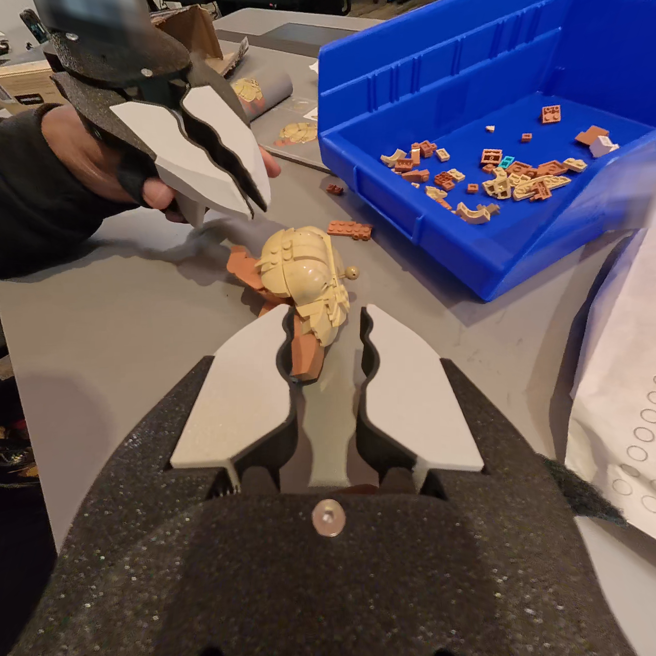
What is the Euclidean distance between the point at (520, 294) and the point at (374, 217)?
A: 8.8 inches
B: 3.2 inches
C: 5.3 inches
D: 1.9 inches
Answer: C
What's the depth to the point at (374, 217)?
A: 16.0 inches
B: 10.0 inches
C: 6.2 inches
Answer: B
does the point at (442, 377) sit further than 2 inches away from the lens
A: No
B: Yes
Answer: B
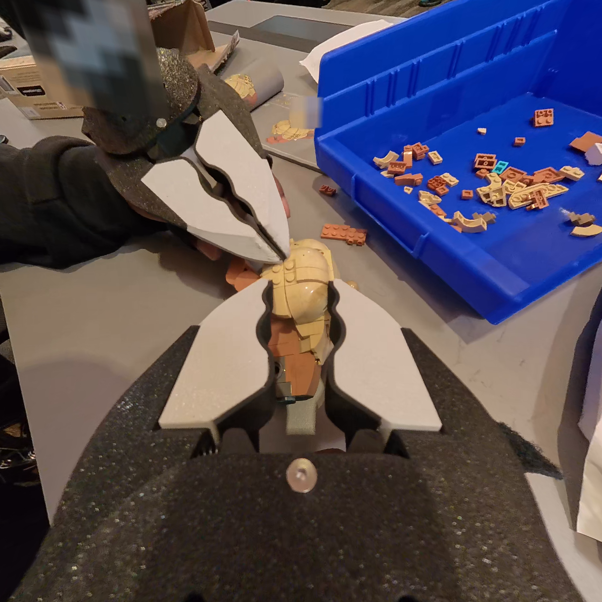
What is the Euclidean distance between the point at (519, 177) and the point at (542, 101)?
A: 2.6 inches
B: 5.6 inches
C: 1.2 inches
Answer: B
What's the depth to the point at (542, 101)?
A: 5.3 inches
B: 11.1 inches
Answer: B
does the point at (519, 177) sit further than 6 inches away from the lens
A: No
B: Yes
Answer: B
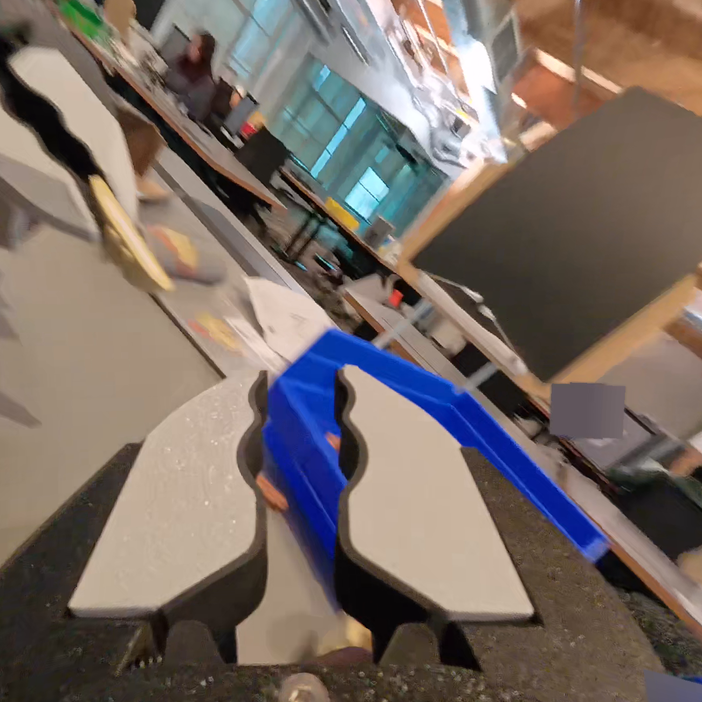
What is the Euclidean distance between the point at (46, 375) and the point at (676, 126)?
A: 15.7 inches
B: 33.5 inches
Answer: B
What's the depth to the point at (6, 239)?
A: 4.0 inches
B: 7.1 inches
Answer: B
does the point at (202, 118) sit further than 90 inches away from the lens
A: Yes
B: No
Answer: A
